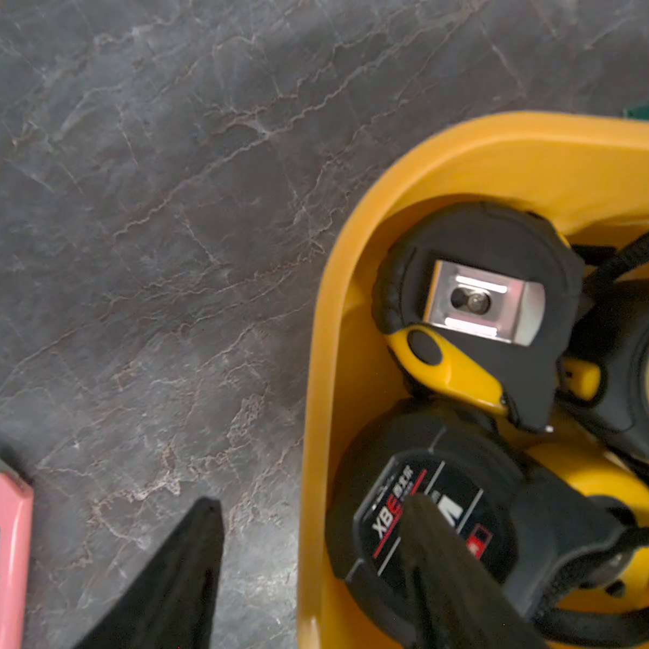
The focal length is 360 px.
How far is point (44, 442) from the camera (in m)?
0.14
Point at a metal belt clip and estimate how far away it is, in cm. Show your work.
Position in the image: (479, 303)
Edge pixels: (430, 291), (543, 317)
Size in the image = sqrt((543 - 430)^2 + (317 - 291)^2) = 116 px
Physical size: about 3.5 cm
Depth = focal length * physical size / size in the image = 360 * 3.5 / 116 = 10.9 cm
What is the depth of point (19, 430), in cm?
14.4
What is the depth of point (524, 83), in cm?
15.0
